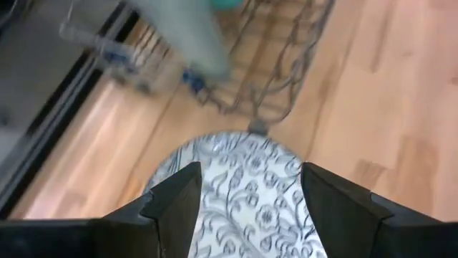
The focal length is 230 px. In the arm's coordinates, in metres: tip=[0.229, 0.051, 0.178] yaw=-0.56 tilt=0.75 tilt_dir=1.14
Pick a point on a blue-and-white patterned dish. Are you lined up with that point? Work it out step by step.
Blue-and-white patterned dish: pixel (255, 224)
Where the gripper would land if it went straight down: (258, 205)
Gap right in the image ≈ -0.005 m
Gap up in the image ≈ -0.021 m
Image right, in the arm's axes = (cos(yaw), sin(yaw)) = (cos(-0.56), sin(-0.56)) = (0.847, -0.531)
Image up, in the arm's axes = (-sin(yaw), cos(yaw)) = (0.531, 0.847)
Move = gap right · image right + gap up · image up = -0.005 · (0.847, -0.531) + (-0.021) · (0.531, 0.847) = (-0.015, -0.015) m
Target = tip + move = (0.229, 0.051) + (-0.015, -0.015) = (0.214, 0.036) m
Distance to move = √((-0.015)² + (-0.015)²) = 0.021 m
Lined up (within 0.02 m)? 0.021 ≥ 0.02, so no
